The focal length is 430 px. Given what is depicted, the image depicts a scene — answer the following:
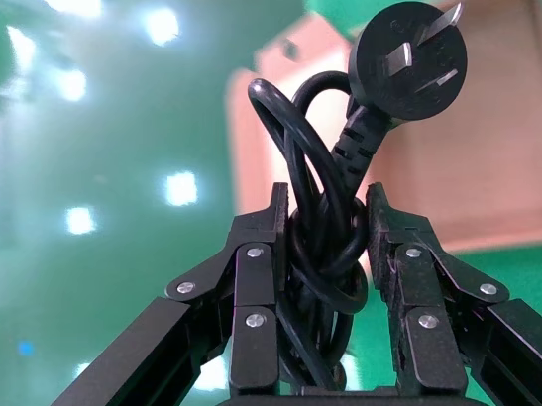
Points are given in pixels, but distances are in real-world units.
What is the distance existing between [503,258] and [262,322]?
1.337 feet

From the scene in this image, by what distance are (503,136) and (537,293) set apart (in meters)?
0.16

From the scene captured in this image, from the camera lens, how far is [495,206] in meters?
0.43

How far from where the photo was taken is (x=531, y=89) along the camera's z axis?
0.41 meters

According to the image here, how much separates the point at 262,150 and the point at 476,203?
0.32 metres

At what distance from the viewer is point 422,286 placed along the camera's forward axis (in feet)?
0.35

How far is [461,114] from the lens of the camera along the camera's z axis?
17.94 inches

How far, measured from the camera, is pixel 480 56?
44.4 cm

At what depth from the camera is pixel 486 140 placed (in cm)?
44.1

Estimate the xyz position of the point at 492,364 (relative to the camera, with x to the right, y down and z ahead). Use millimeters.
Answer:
(54, 39, 100)

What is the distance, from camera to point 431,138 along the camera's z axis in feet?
1.56

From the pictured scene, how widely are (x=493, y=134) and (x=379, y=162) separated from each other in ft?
0.42

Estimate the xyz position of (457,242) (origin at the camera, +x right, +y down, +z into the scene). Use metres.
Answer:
(0.203, 0.043, 0.455)

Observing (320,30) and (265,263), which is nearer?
(265,263)

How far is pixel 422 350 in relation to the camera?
0.09 m

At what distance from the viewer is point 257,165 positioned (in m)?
0.65

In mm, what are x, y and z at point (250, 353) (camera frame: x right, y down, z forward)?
(-4, 31, 89)

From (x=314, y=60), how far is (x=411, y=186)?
0.681ft

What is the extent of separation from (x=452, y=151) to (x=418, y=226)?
0.37 meters
